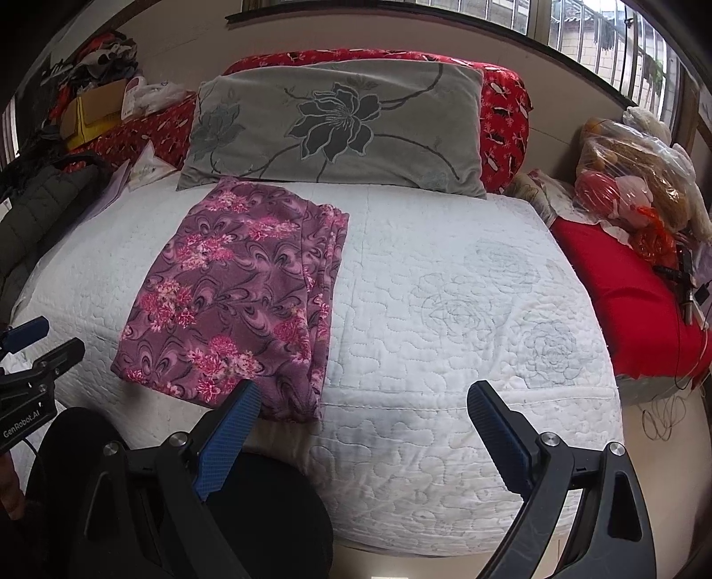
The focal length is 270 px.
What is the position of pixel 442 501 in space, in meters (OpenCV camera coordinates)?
(0.070, 0.167, 0.179)

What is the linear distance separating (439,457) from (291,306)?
17.4 cm

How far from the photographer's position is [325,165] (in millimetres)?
446

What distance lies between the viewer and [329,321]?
0.234 metres

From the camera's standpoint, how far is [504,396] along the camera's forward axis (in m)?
0.215

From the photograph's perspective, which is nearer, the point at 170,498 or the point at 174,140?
the point at 170,498

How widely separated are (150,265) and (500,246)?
512 millimetres

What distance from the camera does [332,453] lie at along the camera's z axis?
0.198 m

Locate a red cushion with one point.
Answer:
[632, 303]

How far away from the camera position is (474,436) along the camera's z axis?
19.6 centimetres

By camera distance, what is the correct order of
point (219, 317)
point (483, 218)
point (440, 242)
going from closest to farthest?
point (219, 317)
point (440, 242)
point (483, 218)

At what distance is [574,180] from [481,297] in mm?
954

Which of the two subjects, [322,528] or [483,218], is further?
[483,218]

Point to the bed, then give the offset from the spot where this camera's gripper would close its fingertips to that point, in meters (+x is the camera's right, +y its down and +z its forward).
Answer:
[467, 312], offset (0.114, -0.028, 0.147)

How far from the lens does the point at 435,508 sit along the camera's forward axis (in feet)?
0.587

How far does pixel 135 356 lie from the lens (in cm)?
18.1

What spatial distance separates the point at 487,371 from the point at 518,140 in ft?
1.913

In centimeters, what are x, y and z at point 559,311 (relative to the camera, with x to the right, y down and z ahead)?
(25.8, 0.9, 28.6)

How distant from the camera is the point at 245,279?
0.230m
